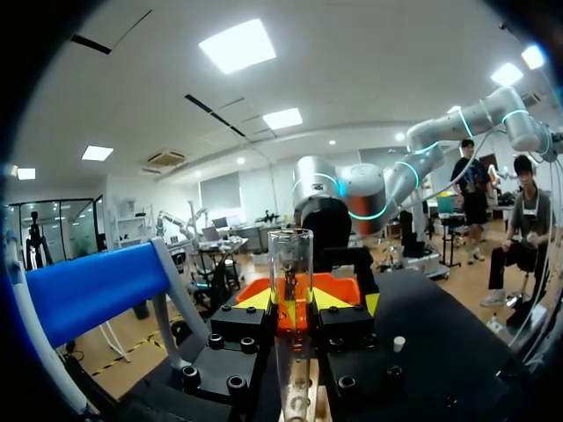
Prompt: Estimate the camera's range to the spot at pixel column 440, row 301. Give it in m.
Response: 0.3 m

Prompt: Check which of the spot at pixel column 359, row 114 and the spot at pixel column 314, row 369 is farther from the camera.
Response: the spot at pixel column 359, row 114

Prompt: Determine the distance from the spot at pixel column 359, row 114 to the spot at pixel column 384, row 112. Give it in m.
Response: 0.5 m

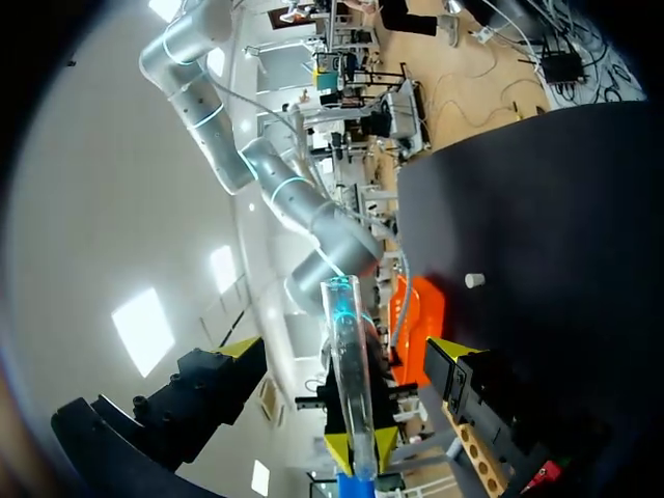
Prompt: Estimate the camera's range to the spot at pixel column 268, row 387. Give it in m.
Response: 3.7 m

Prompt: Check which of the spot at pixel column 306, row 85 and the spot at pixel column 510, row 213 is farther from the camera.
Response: the spot at pixel column 306, row 85

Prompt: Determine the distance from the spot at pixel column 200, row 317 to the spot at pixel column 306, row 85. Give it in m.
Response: 5.7 m

